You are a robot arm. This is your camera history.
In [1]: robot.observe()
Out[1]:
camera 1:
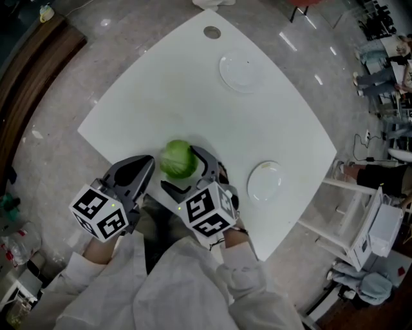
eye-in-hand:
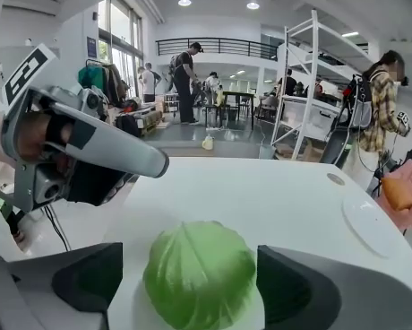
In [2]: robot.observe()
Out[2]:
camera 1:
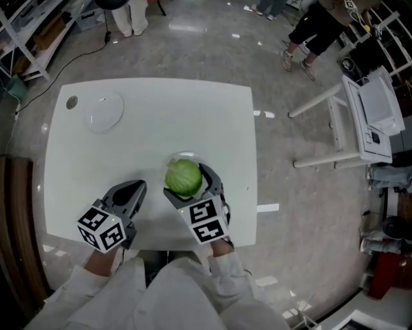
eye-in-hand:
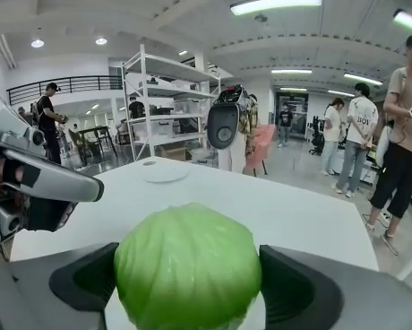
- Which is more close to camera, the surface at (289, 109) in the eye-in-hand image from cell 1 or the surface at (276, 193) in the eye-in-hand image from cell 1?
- Between the surface at (289, 109) in the eye-in-hand image from cell 1 and the surface at (276, 193) in the eye-in-hand image from cell 1, the one closer to the camera is the surface at (276, 193) in the eye-in-hand image from cell 1.
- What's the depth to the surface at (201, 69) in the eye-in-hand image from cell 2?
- The distance from the camera to the surface at (201, 69) in the eye-in-hand image from cell 2 is 3.09 m.
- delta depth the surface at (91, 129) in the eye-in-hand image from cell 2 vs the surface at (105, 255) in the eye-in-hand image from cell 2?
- The depth gap between the surface at (105, 255) in the eye-in-hand image from cell 2 and the farther surface at (91, 129) in the eye-in-hand image from cell 2 is 2.12 m.
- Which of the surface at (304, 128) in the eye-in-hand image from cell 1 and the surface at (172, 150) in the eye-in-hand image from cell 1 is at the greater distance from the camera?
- Comparing how far the surface at (304, 128) in the eye-in-hand image from cell 1 and the surface at (172, 150) in the eye-in-hand image from cell 1 are from the camera, the farther is the surface at (172, 150) in the eye-in-hand image from cell 1.
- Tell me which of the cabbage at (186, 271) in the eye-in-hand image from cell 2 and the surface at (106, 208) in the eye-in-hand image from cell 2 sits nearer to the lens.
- Comparing the cabbage at (186, 271) in the eye-in-hand image from cell 2 with the surface at (106, 208) in the eye-in-hand image from cell 2, the nearer to the camera is the cabbage at (186, 271) in the eye-in-hand image from cell 2.
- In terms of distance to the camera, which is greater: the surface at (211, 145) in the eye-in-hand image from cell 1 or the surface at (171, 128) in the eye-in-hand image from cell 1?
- When the surface at (211, 145) in the eye-in-hand image from cell 1 and the surface at (171, 128) in the eye-in-hand image from cell 1 are compared by camera distance, the farther is the surface at (171, 128) in the eye-in-hand image from cell 1.
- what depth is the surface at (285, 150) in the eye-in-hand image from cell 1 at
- From the look of it, the surface at (285, 150) in the eye-in-hand image from cell 1 is 1.89 m from the camera.
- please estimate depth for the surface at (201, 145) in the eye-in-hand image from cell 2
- The distance from the camera to the surface at (201, 145) in the eye-in-hand image from cell 2 comes out to 3.74 m.
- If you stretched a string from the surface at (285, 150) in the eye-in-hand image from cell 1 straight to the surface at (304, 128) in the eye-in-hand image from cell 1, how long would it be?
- Straight-line distance, the surface at (285, 150) in the eye-in-hand image from cell 1 to the surface at (304, 128) in the eye-in-hand image from cell 1: 0.58 m.
